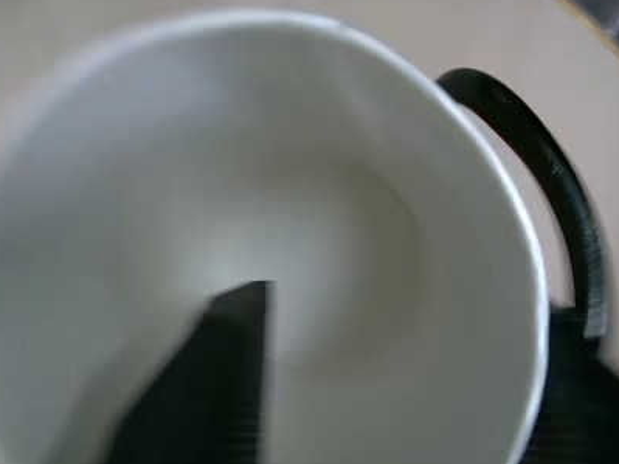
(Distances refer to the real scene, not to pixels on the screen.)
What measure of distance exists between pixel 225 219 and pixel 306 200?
0.060 feet

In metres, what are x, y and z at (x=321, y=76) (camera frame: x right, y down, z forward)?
(0.001, -0.018, 0.074)

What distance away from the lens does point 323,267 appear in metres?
0.139

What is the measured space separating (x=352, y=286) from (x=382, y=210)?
18mm

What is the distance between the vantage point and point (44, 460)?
0.077 m

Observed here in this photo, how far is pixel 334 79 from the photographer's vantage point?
7.3 cm

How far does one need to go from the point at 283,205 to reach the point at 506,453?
0.262 feet

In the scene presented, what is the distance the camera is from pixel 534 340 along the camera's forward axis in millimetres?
67

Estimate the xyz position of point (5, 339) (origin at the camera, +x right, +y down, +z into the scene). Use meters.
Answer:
(-0.038, 0.013, 0.074)

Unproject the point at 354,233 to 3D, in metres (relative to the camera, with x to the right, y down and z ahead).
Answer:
(0.010, 0.000, 0.135)

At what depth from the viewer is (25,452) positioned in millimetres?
75

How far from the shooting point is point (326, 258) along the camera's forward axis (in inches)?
5.46

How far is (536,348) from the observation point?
0.219 ft

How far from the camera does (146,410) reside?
6.6 cm

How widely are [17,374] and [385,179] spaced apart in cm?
7.5

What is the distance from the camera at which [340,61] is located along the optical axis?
0.068 meters
